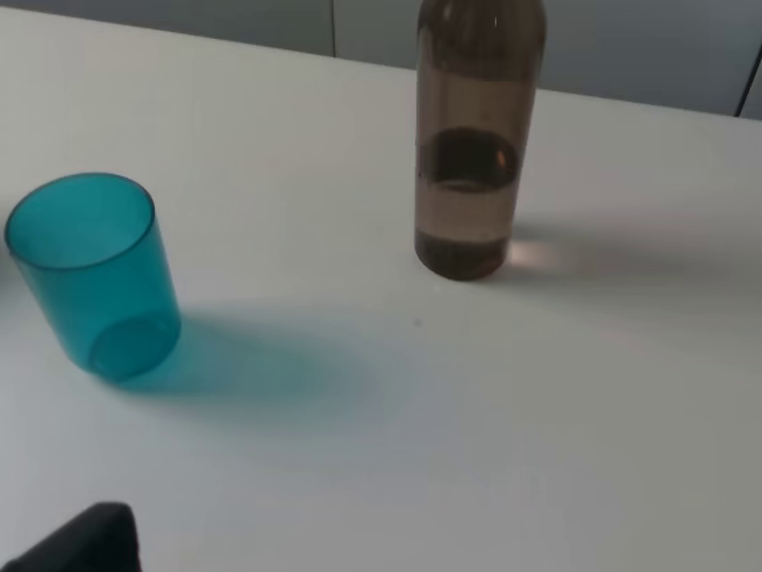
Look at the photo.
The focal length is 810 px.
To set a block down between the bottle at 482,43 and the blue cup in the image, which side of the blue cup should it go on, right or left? right
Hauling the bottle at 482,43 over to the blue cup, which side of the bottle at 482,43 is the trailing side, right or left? right
